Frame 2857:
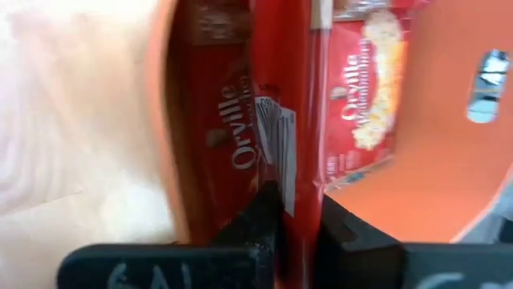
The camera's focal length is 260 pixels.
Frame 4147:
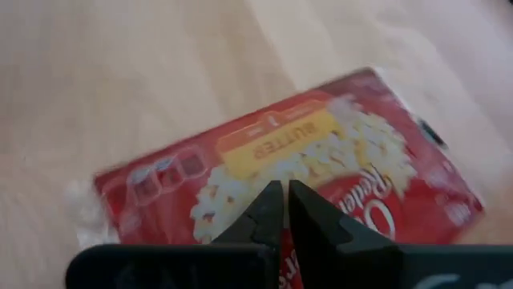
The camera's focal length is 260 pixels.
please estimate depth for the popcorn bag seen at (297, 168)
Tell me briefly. Approximately 11.5 cm.
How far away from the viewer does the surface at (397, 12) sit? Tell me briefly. Around 21.0 cm.
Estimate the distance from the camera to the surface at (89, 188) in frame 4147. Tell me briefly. Depth: 10.8 cm.
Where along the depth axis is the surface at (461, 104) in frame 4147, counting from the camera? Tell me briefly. Around 18.6 cm.
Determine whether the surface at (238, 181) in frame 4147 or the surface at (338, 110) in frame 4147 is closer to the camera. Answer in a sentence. That's the surface at (238, 181) in frame 4147.
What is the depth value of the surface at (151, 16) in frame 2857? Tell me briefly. Roughly 14.6 cm.
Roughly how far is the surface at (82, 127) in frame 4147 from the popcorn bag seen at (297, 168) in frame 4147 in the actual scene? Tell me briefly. Roughly 9.7 cm.
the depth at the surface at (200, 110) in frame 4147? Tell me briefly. About 13.3 cm.
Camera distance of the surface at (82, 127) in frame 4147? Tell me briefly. Approximately 11.6 cm.
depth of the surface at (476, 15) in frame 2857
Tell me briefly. 19.9 cm, roughly.
